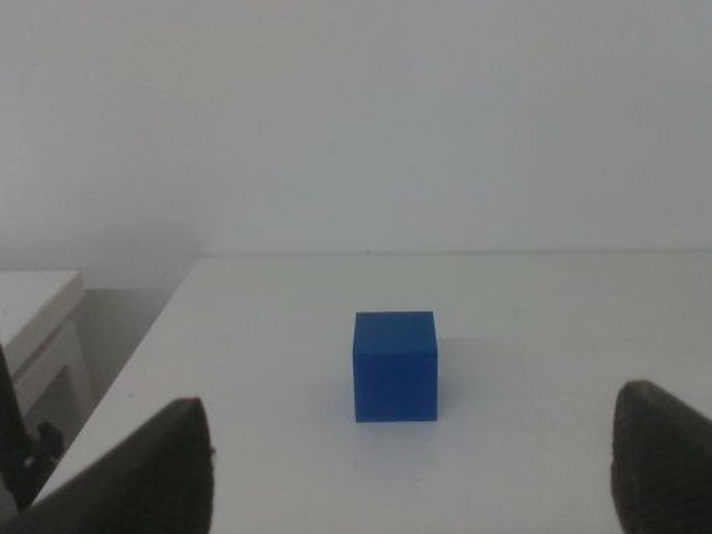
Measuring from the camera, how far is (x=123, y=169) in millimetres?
638

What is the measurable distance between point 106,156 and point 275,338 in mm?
252

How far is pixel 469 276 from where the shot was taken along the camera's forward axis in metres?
0.608

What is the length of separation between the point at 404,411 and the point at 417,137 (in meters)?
0.280

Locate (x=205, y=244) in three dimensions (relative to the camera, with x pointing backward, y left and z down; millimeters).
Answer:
(-665, 146, -22)

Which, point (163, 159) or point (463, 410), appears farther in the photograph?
point (163, 159)

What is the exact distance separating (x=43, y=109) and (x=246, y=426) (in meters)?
0.370

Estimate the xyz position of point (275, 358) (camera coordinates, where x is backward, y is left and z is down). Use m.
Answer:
(-0.500, 0.059, 0.067)

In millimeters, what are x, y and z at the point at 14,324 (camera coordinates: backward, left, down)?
(-561, 274, 46)

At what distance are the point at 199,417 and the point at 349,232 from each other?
1.768ft

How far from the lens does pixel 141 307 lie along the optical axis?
2.297ft

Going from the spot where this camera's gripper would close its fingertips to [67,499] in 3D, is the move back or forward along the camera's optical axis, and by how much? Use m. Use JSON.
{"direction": "back", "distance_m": 0.033}

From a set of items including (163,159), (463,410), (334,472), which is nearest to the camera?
(334,472)

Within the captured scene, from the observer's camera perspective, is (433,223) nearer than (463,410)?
No

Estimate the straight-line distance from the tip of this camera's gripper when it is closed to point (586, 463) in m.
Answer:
0.297

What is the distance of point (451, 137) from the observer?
60.2 centimetres

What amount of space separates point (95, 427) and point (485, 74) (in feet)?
1.341

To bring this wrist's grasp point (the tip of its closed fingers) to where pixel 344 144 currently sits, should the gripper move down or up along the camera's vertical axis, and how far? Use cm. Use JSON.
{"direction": "up", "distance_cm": 14.2}

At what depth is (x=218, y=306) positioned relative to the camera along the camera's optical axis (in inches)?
22.90

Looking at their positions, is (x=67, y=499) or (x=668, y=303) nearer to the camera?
(x=67, y=499)

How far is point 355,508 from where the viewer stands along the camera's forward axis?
1.182 ft

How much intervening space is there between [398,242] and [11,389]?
34.3 centimetres

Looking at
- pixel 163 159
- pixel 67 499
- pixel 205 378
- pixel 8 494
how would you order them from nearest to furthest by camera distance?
pixel 67 499
pixel 205 378
pixel 8 494
pixel 163 159

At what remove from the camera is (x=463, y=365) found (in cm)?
47.8

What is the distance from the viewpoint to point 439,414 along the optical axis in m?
0.429

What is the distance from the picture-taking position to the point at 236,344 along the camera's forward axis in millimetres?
520

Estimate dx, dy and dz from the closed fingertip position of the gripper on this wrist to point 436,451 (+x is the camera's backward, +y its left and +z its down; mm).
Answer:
(-277, -37, 78)
